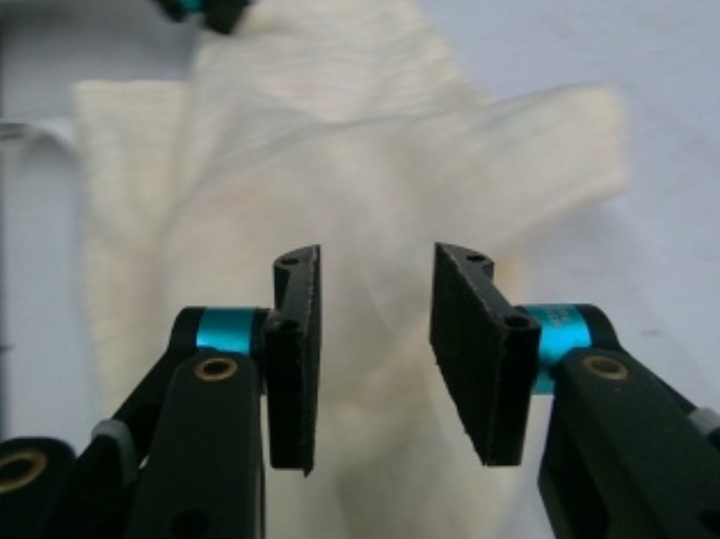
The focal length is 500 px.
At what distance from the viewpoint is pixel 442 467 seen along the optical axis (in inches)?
5.44

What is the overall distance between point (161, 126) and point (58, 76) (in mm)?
87

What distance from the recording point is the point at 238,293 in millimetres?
171

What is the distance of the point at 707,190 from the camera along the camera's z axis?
17.7 centimetres

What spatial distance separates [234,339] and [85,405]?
11.2 cm

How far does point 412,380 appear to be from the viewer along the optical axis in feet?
0.50

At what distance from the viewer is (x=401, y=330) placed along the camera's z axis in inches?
6.31

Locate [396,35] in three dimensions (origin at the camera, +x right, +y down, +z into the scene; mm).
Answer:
(17, -113, 240)

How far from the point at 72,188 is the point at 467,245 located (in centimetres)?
17.0

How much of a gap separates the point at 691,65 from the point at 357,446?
201mm

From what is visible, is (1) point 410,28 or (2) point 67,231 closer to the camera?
(2) point 67,231

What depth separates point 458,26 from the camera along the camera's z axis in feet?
0.78

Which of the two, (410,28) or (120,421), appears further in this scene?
(410,28)

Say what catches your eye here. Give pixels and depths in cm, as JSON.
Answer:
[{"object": "cloth", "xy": [346, 142], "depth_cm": 18.4}]

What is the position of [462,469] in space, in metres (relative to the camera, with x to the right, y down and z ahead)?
(0.028, 0.055, 0.138)

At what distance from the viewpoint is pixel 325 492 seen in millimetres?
137

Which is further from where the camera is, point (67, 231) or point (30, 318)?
point (67, 231)

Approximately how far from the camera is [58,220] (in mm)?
202
